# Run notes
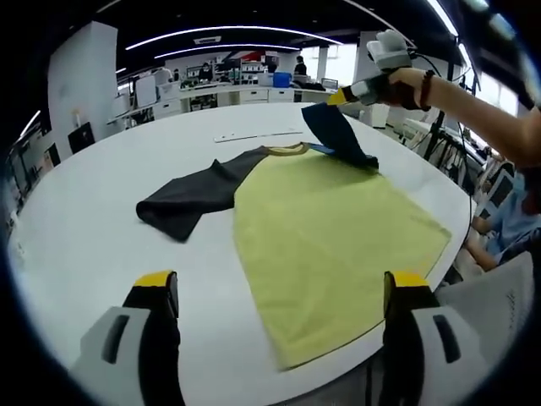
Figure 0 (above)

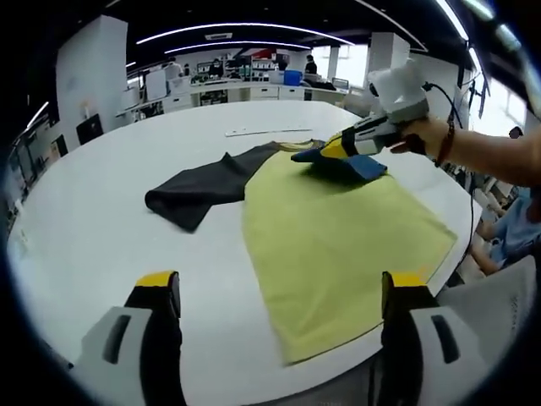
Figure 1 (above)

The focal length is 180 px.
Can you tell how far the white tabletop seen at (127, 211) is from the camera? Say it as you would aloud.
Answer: Twenty-four centimetres.
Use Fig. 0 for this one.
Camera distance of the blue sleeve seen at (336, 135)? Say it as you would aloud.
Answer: Thirty-six centimetres.
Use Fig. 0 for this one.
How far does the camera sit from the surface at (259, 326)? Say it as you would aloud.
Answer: Fifteen centimetres.
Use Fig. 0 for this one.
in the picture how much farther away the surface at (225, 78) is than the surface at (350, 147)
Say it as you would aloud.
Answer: Four hundred twenty centimetres.
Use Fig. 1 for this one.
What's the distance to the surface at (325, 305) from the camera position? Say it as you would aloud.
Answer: Sixteen centimetres.
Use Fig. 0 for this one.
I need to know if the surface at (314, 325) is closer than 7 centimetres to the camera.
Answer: Nope.
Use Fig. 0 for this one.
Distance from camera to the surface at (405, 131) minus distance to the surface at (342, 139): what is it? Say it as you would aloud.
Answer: One hundred ninety-one centimetres.
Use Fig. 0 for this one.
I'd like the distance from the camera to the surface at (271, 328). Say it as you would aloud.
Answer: Fourteen centimetres.
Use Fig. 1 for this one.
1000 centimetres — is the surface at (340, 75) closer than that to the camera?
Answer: Yep.
